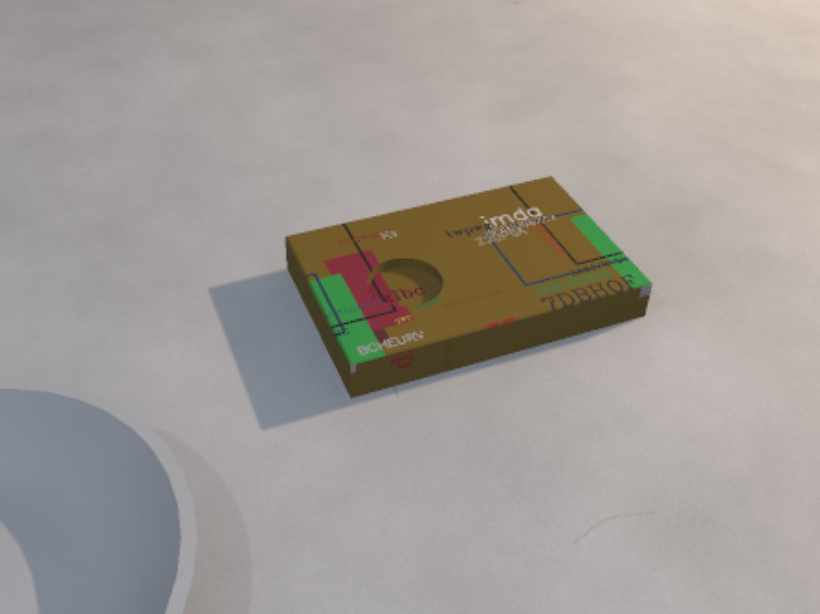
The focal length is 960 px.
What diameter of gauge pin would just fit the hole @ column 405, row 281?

2.0 cm.

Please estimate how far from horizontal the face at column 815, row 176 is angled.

0°.

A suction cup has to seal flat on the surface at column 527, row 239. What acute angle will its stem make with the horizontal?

90°.

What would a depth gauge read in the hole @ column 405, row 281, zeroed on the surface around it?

0.3 cm.

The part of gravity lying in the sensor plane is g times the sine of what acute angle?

48°.

